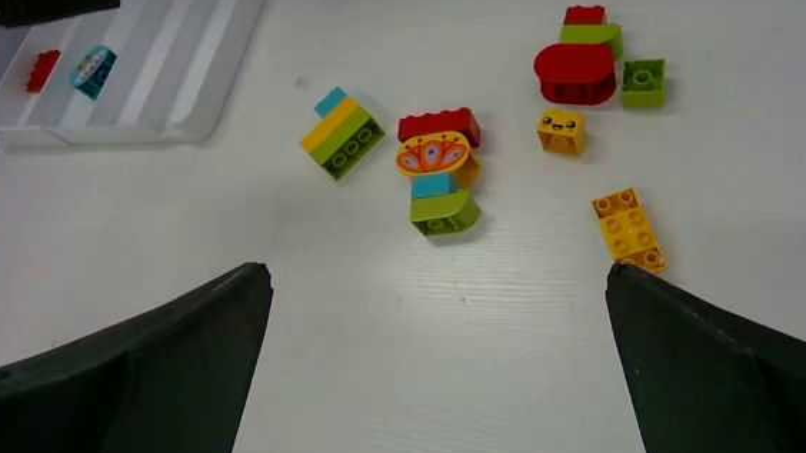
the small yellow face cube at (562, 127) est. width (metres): 0.036
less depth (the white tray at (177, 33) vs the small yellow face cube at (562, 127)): small yellow face cube
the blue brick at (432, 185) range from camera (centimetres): 43.7
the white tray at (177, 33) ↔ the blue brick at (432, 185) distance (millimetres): 420
